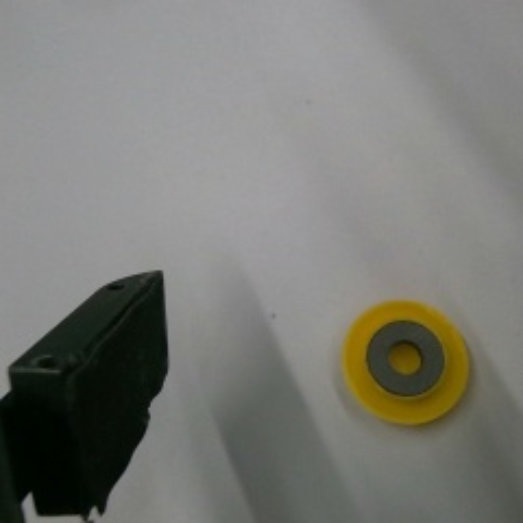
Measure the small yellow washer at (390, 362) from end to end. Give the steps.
Physical size: about 3.0 cm
Edges: (343, 362), (467, 362)
Apparent size = 467 - 343 = 124 px
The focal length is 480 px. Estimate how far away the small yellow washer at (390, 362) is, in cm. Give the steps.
Distance from the camera = focal length * physical size / apparent size = 480 * 3.0 / 124 = 11.6 cm
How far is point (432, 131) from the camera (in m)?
0.145
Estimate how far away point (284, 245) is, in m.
0.134
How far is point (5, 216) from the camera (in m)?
0.148
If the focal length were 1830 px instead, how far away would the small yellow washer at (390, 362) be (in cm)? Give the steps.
Distance from the camera = focal length * physical size / apparent size = 1830 * 3.0 / 124 = 44.3 cm
